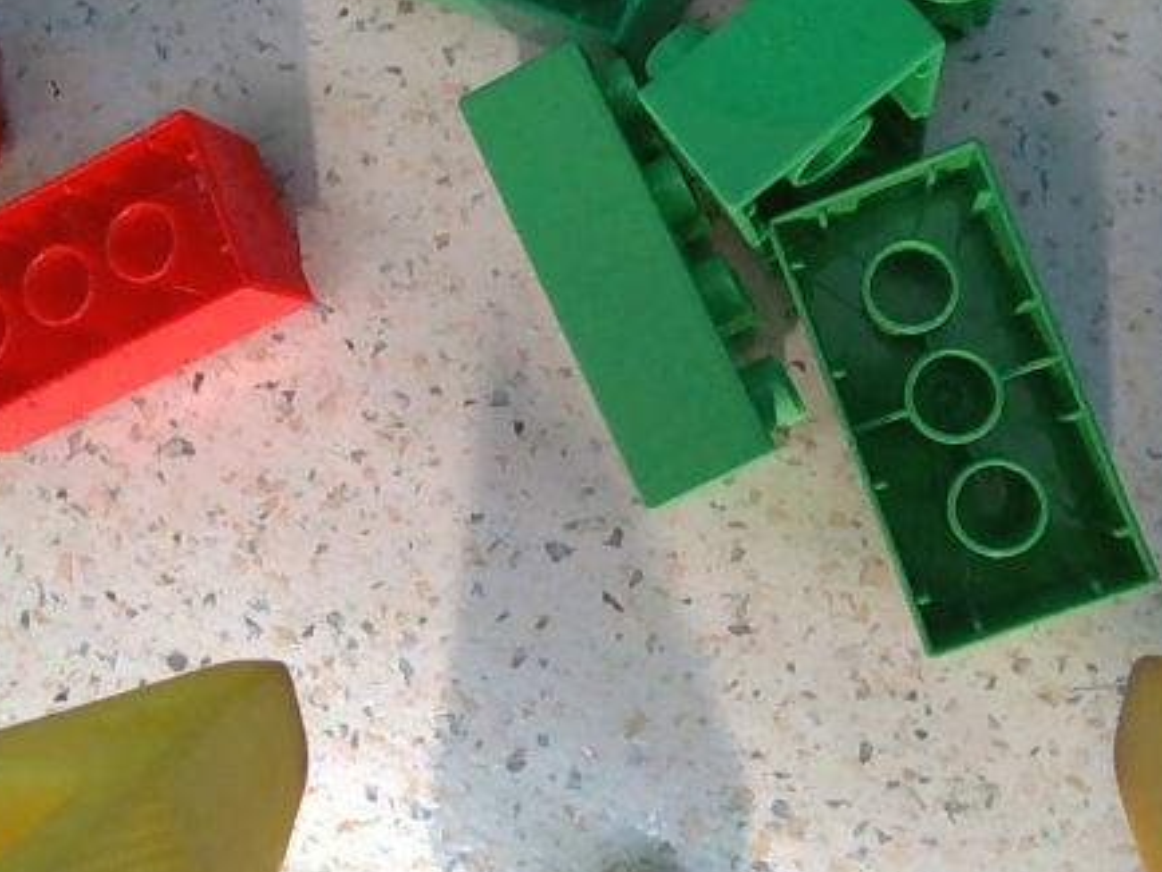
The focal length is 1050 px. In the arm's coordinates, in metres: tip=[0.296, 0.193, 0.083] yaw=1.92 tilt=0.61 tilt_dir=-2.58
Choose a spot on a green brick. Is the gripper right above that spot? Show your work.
Green brick: at (989, 469)
Going straight down, the gripper lands at: (776, 610)
Error right in the picture ~ 0.031 m
Error up in the picture ~ 0.022 m
Picture right, in the arm's axes = (cos(yaw), sin(yaw)) = (cos(1.92), sin(1.92)) = (-0.342, 0.940)
Picture up, in the arm's axes = (-sin(yaw), cos(yaw)) = (-0.940, -0.342)
Move = error right * picture right + error up * picture up = 0.031 * (-0.342, 0.940) + 0.022 * (-0.940, -0.342) = (-0.031, 0.022) m
Goal = tip + move = (0.296, 0.193) + (-0.031, 0.022) = (0.265, 0.215) m
Distance to move = sqrt((-0.031)**2 + 0.022**2) = 0.038 m
Lined up (within 0.02 m)? 0.038 >= 0.02, so no
